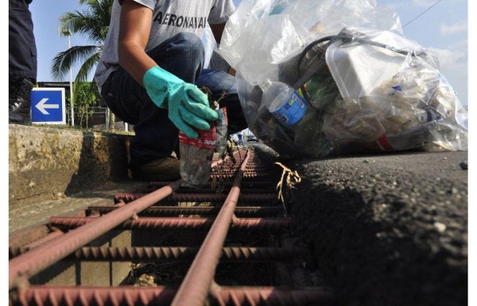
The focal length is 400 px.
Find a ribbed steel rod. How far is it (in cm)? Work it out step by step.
Location: (173, 254)
Endpoints: (9, 252), (302, 252)
Apparent span = 302 - 9 = 293 px
Actual span ~ 49.6 cm
Distance = focal length * actual span / apparent span = 400 * 49.6 / 293 = 67.7 cm
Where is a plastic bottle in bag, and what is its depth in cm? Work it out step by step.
Location: (296, 117)
Endpoints: (267, 81), (326, 153)
Apparent span = sqrt((326 - 267)**2 + (153 - 81)**2) = 93 px
Actual span ~ 26.3 cm
Distance = focal length * actual span / apparent span = 400 * 26.3 / 93 = 113.1 cm
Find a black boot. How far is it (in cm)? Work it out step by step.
Location: (20, 100)
Endpoints: (19, 123), (21, 77)
Apparent span = sqrt((21 - 19)**2 + (123 - 77)**2) = 46 px
Actual span ~ 15.9 cm
Distance = focal length * actual span / apparent span = 400 * 15.9 / 46 = 138.3 cm
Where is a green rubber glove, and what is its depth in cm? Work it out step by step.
Location: (179, 100)
Endpoints: (146, 71), (209, 127)
Apparent span = sqrt((209 - 146)**2 + (127 - 71)**2) = 84 px
Actual span ~ 22.7 cm
Distance = focal length * actual span / apparent span = 400 * 22.7 / 84 = 108.1 cm
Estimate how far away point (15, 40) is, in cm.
133.7
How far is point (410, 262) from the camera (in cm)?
50.0
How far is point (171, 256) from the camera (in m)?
0.675
